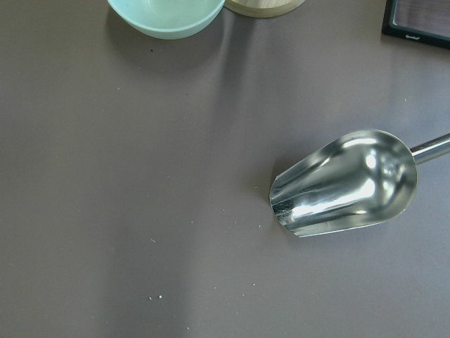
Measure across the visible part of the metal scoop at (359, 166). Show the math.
Actual size ≈ 9.9 cm
Opposite edges: (353, 132), (370, 226)
Apparent size = sqrt((370 - 353)^2 + (226 - 132)^2) = 96 px
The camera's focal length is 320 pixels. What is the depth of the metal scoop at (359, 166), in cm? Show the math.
Depth = focal length * actual size / apparent size = 320 * 9.9 / 96 = 33.0 cm
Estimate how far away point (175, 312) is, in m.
0.350
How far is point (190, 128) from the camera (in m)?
0.367
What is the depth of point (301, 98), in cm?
37.4
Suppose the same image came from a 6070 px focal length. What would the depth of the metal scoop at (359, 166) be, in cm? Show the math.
Depth = focal length * actual size / apparent size = 6070 * 9.9 / 96 = 626.0 cm
